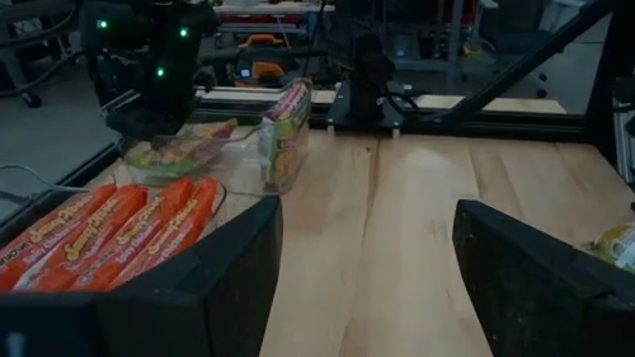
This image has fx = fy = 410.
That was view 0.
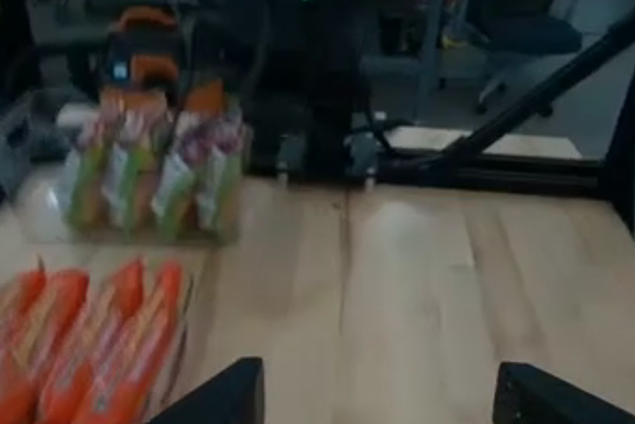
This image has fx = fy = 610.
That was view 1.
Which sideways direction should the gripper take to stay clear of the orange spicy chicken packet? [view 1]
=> Right
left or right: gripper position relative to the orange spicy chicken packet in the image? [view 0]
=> Right
